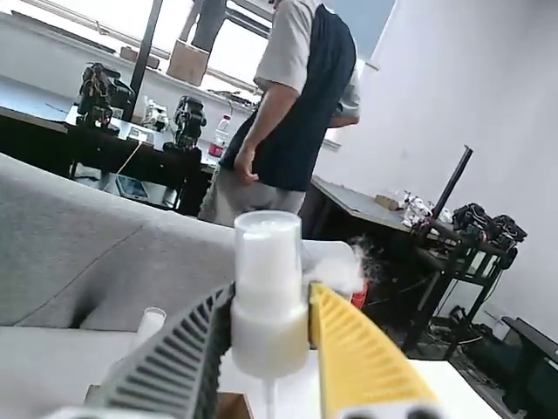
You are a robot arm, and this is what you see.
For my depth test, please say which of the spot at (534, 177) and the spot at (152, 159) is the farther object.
the spot at (534, 177)

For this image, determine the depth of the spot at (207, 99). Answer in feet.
5.9 feet

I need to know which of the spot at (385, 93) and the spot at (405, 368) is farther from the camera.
the spot at (385, 93)

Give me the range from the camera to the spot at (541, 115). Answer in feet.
5.9 feet

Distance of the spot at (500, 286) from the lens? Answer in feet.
5.7 feet

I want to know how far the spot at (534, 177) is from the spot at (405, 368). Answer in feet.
6.6 feet

